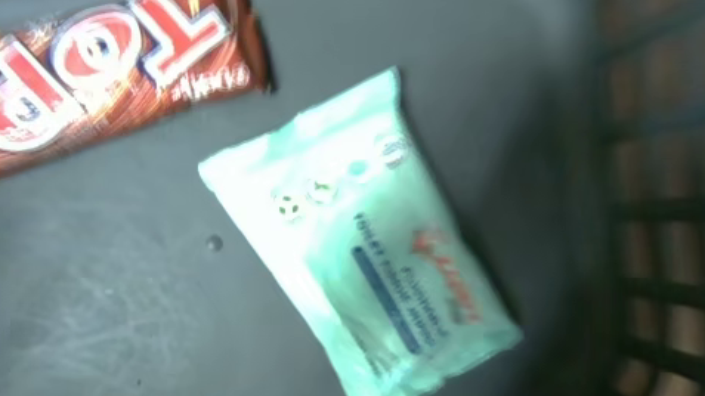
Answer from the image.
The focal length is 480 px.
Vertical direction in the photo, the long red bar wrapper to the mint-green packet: down.
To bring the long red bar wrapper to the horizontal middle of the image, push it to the right.
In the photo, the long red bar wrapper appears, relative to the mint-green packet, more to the left.
